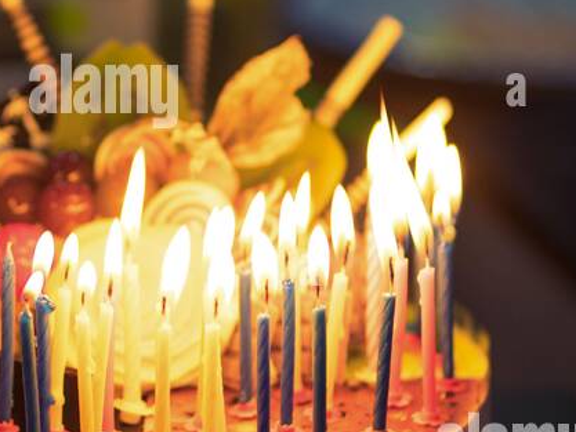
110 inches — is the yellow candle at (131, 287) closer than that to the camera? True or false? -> true
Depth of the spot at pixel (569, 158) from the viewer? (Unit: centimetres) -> Somewhere near 152.3 centimetres.
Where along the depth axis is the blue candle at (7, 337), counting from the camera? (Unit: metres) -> Maybe 1.113 metres.
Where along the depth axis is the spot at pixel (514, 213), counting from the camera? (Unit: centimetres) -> Estimated at 148.8 centimetres.
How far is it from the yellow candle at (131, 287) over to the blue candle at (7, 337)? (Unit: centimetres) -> My estimate is 4.1 centimetres.
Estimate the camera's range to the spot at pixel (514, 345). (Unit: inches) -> I'd estimate 53.5 inches.
